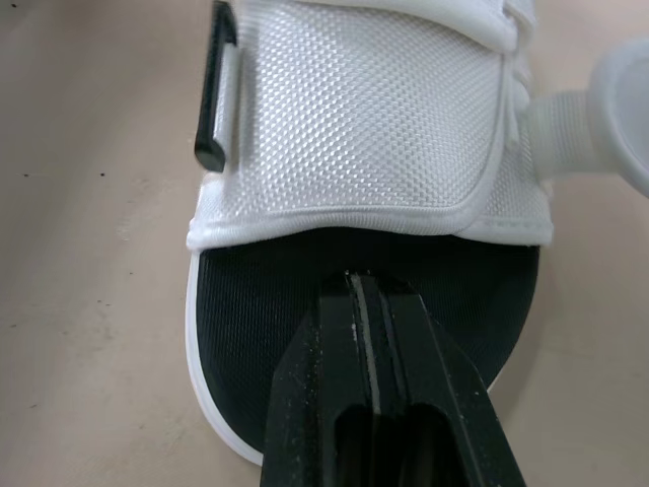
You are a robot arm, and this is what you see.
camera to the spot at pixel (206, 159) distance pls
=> 0.085 metres.
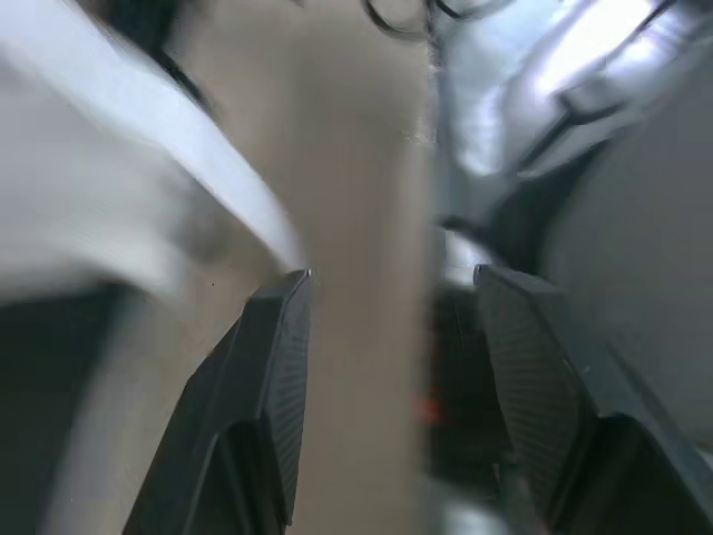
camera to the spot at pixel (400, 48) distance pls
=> 0.363 metres.
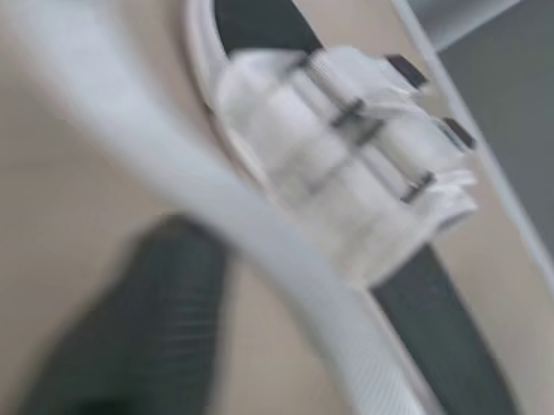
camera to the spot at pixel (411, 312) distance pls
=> 0.272 metres.
